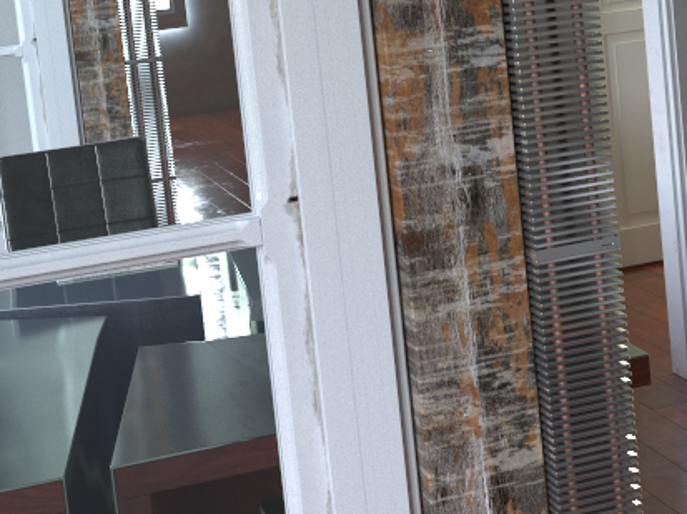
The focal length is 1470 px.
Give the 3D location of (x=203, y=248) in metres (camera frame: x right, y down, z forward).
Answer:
(-0.16, -0.01, 1.72)

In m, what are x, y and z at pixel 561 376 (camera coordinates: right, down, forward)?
(0.27, 0.14, 1.83)

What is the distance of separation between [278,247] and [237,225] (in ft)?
0.18

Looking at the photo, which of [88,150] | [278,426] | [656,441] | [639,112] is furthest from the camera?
[639,112]

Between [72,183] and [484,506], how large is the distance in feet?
2.11

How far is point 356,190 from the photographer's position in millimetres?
1739

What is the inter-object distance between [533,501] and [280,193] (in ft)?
1.66

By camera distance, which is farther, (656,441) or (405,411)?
(656,441)

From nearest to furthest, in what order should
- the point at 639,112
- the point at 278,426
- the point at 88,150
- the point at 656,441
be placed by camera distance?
1. the point at 88,150
2. the point at 278,426
3. the point at 656,441
4. the point at 639,112

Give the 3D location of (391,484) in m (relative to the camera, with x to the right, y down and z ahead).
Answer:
(0.06, 0.27, 1.83)

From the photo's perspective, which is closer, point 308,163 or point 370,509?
point 308,163

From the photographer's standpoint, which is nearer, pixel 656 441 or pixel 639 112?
pixel 656 441

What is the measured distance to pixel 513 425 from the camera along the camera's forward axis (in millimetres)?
1848

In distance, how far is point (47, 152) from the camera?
65.0 inches

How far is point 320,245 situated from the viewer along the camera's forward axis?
174 cm

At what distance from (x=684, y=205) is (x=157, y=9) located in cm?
298

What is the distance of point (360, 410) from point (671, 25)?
2755 mm

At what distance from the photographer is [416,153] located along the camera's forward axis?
174cm

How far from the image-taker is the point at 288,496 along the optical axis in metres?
1.82

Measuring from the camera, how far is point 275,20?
1680 mm

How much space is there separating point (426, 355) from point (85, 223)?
437mm

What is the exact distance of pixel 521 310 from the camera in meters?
1.82

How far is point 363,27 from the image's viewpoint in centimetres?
171
